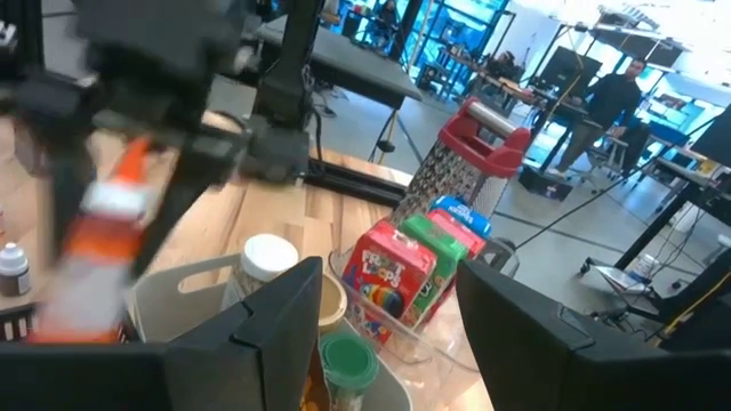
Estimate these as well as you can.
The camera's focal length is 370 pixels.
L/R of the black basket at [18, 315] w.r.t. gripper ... Left.
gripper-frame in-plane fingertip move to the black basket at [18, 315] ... Left by 240 millimeters / down by 97 millimeters.
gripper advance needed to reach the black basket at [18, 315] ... 108 millimeters.
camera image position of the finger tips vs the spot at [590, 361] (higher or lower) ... Higher.
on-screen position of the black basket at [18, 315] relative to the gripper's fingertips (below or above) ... Below.
